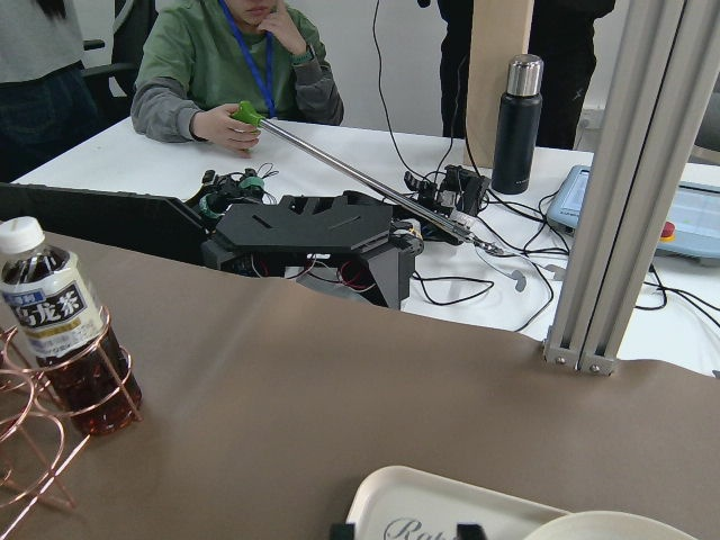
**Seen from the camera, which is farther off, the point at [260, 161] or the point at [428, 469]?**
the point at [260, 161]

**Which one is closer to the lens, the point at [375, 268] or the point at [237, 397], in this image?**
the point at [237, 397]

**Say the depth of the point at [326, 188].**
105.3 cm

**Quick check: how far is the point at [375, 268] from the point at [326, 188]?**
42.5 cm

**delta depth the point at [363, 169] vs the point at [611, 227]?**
68.5 cm

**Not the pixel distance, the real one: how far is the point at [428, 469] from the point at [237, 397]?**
20.1 cm

